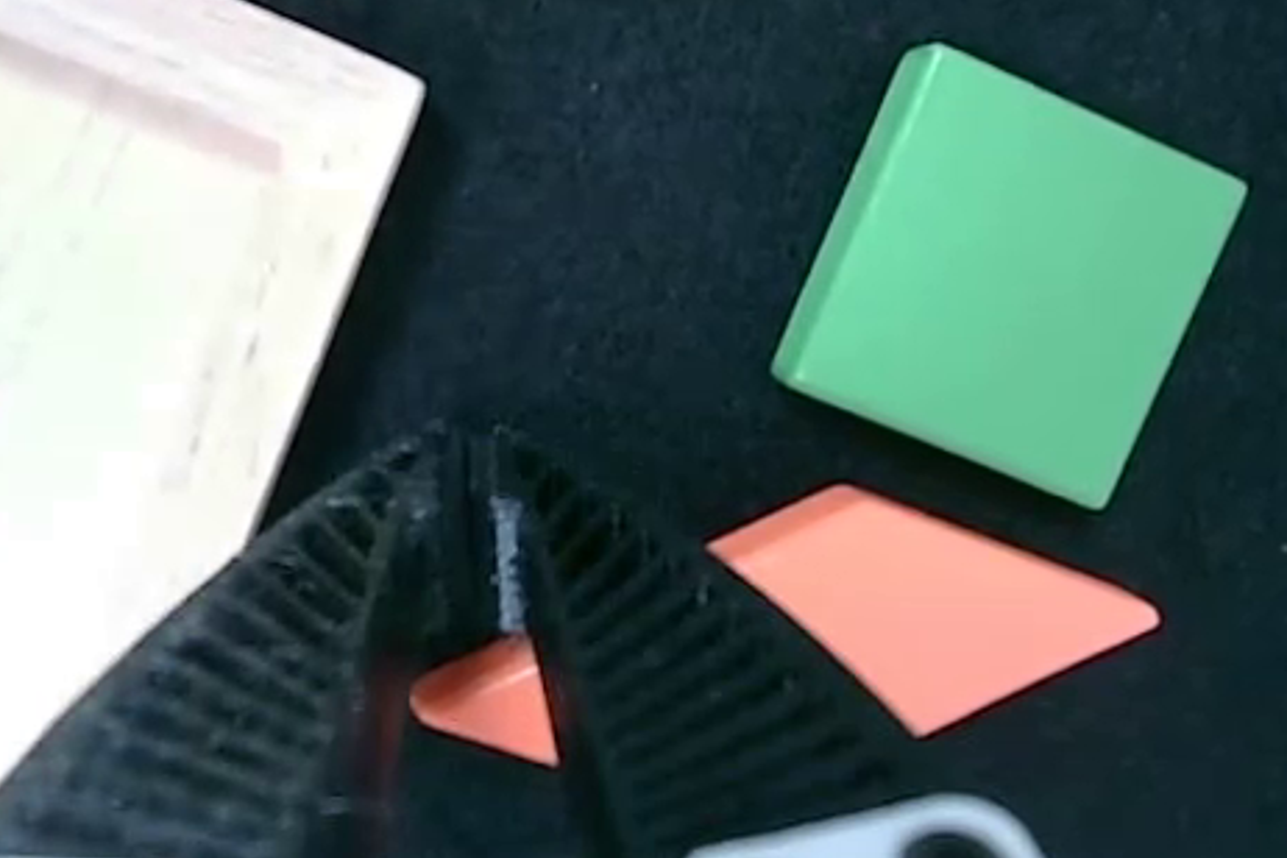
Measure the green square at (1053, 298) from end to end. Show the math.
Physical size: about 3.7 cm
Opposite edges: (838, 203), (1174, 352)
Size in the image = sqrt((1174 - 838)^2 + (352 - 203)^2) = 368 px
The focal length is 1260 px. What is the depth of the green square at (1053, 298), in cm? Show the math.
Distance = focal length * physical size / size in the image = 1260 * 3.7 / 368 = 12.7 cm
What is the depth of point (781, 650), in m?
0.097
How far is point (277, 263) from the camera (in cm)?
12.2
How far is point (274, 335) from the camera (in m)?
0.123
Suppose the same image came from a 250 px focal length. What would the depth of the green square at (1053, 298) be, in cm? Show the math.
Distance = focal length * physical size / size in the image = 250 * 3.7 / 368 = 2.5 cm
